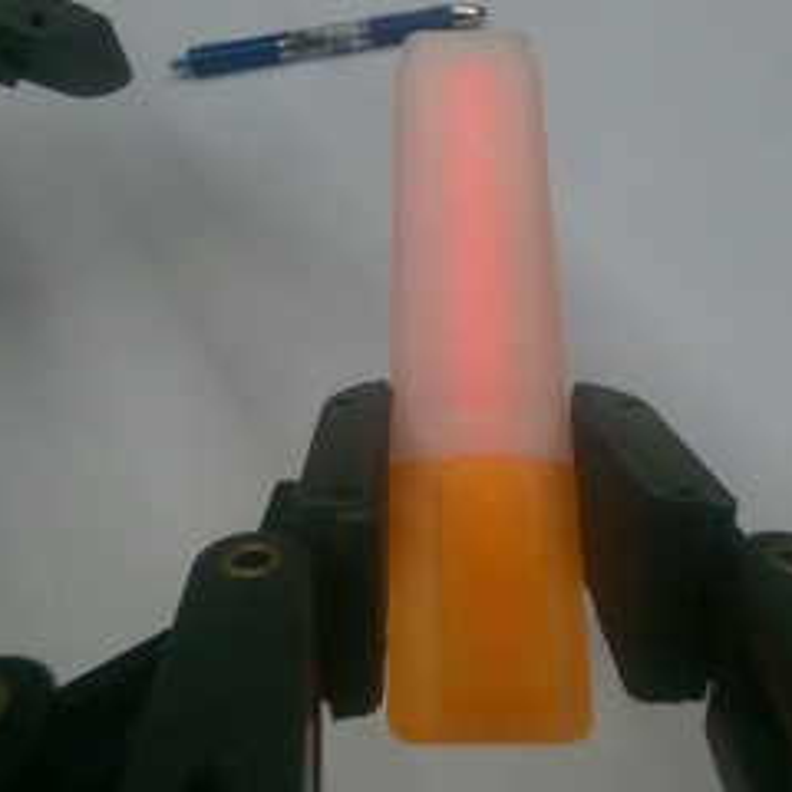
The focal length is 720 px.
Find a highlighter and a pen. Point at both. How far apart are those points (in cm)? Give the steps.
Highlighter: at (486, 615), depth ≈ 7.6 cm
Pen: at (348, 37), depth ≈ 33.0 cm
Offset in the image plane ≈ 19.2 cm
Depth offset = 33.0 − 7.6 = 25.4 cm
Distance = √(offset in the image plane² + depth offset²) = √(19.2² + 25.4²) = 31.8 cm
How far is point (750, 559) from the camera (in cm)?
6.4
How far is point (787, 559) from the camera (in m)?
0.064
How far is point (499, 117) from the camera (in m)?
0.098
